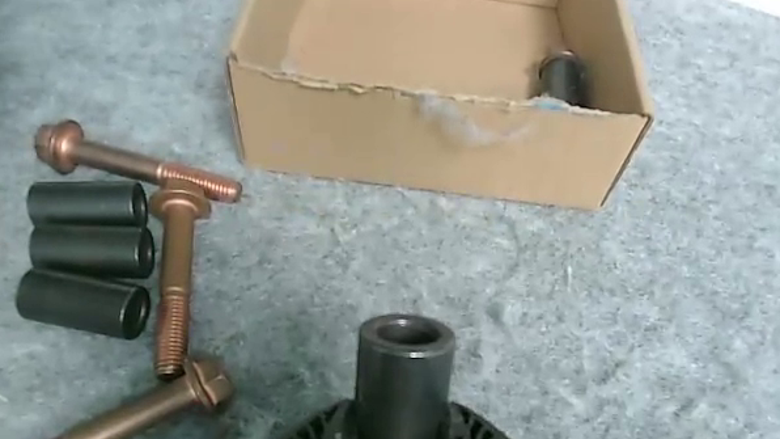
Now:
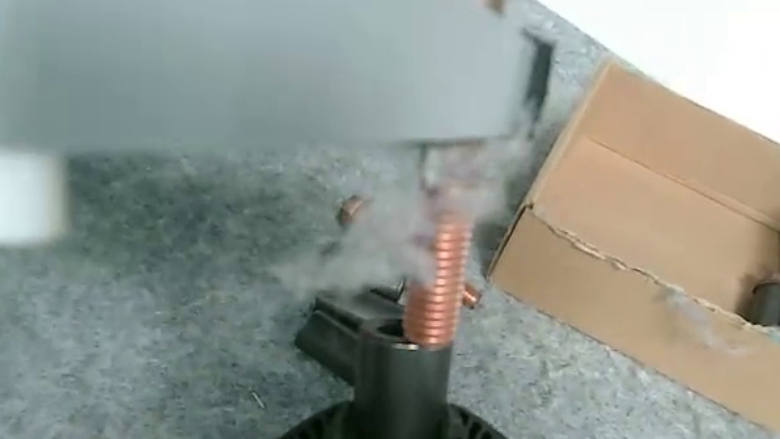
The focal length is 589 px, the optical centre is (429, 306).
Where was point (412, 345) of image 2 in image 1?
moved
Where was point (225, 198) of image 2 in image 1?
out of view
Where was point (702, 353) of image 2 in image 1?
[487, 155]
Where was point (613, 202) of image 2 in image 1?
[371, 34]
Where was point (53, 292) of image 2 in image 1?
out of view
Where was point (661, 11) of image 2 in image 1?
out of view
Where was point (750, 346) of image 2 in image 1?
[524, 126]
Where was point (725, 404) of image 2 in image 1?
[536, 200]
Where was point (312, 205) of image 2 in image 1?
[4, 154]
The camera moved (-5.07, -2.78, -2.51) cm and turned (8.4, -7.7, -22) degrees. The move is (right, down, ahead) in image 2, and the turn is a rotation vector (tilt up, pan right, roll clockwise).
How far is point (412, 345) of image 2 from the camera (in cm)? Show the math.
Same point in image 1: it moved, so can't triangulate
Estimated depth ≈ 11.4 cm
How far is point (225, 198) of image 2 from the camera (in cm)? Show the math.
Same point in image 1: out of view, so can't triangulate
Estimated depth ≈ 27.6 cm
